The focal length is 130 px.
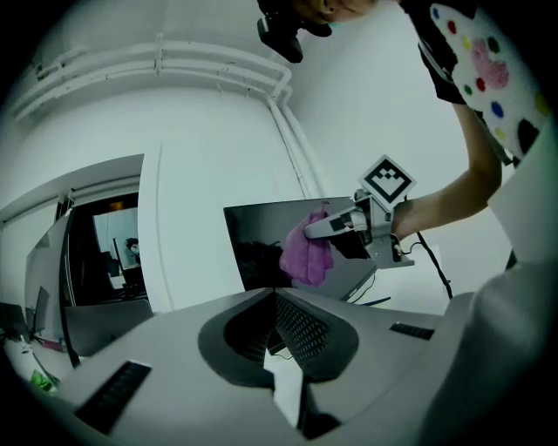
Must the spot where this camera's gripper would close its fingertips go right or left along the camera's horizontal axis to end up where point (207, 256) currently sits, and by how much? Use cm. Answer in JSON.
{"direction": "left", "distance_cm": 34.8}

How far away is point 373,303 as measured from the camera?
39.5 centimetres

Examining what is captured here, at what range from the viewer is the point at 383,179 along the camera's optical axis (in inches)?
5.95

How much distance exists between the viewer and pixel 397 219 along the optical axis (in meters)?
0.16

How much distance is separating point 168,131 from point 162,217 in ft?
2.12

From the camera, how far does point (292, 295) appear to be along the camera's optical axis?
0.304 feet

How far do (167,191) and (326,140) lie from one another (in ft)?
4.38

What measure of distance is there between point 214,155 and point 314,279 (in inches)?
35.77

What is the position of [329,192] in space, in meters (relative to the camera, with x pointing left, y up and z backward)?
(-0.460, 0.277, -1.110)

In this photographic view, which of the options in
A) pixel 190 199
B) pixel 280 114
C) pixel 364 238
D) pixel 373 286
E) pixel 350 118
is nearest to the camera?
pixel 364 238

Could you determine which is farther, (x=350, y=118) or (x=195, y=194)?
(x=350, y=118)

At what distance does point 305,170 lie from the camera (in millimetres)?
1028

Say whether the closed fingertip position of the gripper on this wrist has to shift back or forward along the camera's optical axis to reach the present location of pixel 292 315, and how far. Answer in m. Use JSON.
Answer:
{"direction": "back", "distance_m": 0.027}

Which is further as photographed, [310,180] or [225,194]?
[310,180]

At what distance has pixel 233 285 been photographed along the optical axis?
0.61 m

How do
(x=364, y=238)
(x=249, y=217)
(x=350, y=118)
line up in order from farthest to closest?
1. (x=350, y=118)
2. (x=249, y=217)
3. (x=364, y=238)

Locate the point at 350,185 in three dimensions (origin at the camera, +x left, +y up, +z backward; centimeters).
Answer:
(-62.4, 32.4, -101.1)

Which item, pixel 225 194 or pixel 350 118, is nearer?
pixel 225 194

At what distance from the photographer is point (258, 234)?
33.7 centimetres

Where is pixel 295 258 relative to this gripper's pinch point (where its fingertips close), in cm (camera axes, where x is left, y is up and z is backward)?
(-2.6, -1.4, -13.6)

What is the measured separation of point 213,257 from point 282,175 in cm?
76.8

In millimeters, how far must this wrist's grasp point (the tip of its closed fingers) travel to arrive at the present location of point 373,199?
159

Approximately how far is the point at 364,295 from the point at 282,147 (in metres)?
1.25

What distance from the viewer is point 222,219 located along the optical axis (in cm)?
68.4

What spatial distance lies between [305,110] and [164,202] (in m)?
1.62

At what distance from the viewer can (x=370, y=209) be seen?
0.17 m

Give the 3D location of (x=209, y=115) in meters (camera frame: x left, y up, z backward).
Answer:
(0.561, 0.896, -0.840)
